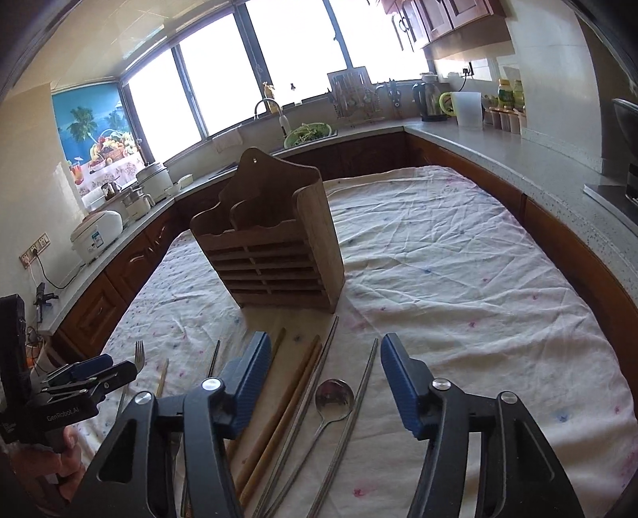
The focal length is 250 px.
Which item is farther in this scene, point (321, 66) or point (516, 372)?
point (321, 66)

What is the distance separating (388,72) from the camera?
1339mm

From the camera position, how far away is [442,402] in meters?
0.066

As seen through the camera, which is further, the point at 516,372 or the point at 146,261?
the point at 146,261

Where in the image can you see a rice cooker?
(98, 235)

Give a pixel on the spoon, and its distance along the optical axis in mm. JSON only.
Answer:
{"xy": [334, 397], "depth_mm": 177}

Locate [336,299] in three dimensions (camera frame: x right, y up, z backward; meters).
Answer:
(0.014, -0.030, -0.281)

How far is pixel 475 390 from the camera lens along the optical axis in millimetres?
155

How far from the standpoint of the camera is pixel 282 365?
0.234m

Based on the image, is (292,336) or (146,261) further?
(146,261)

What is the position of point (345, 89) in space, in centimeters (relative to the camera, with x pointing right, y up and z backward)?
(13.6, 115.2, -121.2)

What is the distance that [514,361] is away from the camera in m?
0.156

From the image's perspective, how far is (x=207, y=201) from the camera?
4.383 feet

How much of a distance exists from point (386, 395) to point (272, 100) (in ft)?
5.734

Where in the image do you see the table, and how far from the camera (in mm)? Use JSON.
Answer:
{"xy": [459, 247], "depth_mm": 293}

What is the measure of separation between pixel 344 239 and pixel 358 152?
3.131ft

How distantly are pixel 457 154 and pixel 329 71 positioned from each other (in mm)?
1484

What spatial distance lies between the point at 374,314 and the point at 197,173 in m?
2.052

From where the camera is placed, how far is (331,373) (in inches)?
8.41

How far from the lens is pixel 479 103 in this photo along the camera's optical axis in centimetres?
62.4
